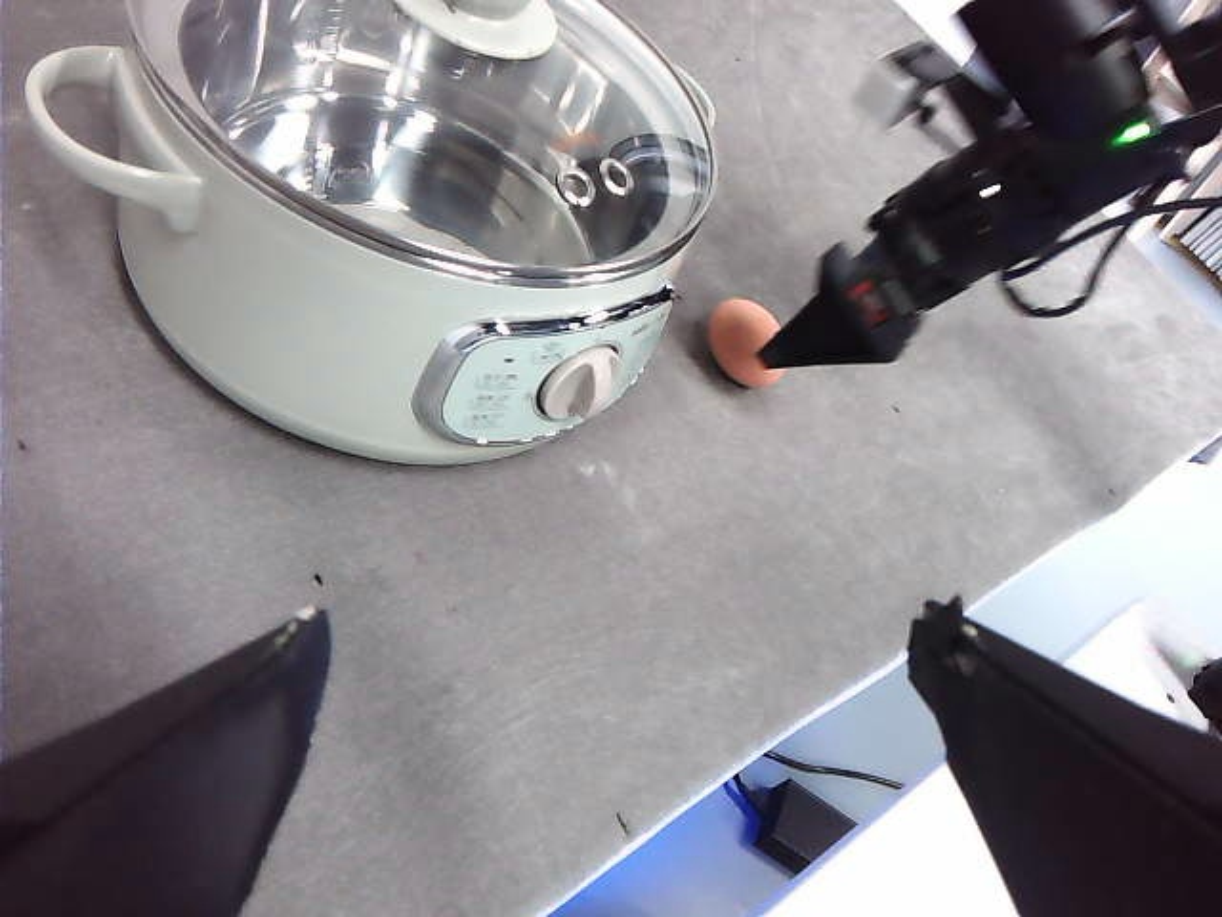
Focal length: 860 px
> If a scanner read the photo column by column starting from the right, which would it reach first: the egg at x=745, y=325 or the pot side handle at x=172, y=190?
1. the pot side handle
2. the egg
2
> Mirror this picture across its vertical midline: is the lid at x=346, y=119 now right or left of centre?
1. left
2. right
2
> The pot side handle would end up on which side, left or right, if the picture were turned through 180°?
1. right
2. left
1
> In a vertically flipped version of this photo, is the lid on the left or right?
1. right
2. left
2
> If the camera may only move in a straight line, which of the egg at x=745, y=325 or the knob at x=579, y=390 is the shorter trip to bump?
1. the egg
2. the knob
2
